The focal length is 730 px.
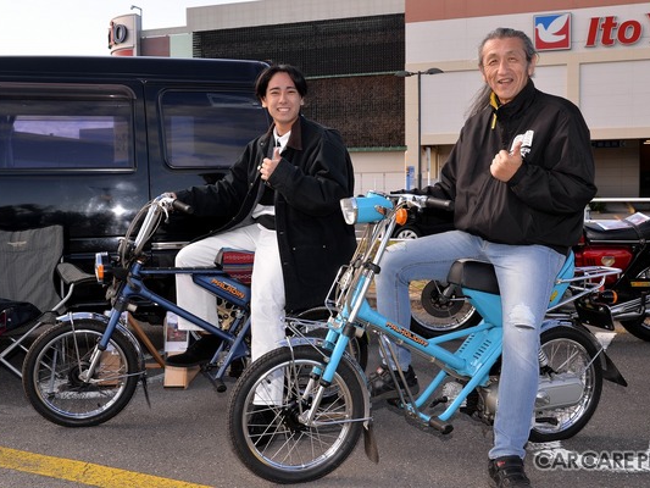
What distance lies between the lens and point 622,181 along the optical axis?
43893mm

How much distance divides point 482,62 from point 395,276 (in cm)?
115

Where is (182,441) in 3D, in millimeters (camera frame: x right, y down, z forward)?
(-800, 1104, 4078)

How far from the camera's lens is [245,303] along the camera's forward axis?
4.39 meters

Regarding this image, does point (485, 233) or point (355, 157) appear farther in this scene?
point (355, 157)

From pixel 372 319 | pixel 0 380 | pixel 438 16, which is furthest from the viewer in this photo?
pixel 438 16

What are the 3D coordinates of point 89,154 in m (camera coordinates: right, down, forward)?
(-1.81, -0.69, 5.60)

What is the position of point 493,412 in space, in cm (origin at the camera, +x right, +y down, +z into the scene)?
(81, 82, 351)

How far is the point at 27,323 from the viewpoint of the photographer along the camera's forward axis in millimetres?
4774

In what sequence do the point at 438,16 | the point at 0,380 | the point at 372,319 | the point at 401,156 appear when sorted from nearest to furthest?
the point at 372,319
the point at 0,380
the point at 438,16
the point at 401,156

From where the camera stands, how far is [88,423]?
14.0 ft

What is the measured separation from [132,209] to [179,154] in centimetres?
57

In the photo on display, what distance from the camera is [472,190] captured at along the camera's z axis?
3671mm

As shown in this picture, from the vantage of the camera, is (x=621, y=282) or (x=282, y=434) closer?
(x=282, y=434)

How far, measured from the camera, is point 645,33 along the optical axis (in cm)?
3715

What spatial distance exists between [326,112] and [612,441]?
4679cm

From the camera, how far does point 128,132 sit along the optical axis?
5655 millimetres

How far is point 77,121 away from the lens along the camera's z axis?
5571 millimetres

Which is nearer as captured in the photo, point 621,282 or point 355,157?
point 621,282

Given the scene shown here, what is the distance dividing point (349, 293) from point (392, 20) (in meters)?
47.2

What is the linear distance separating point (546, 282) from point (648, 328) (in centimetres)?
333

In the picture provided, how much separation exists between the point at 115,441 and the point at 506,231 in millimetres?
2436

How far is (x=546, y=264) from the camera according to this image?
342 centimetres
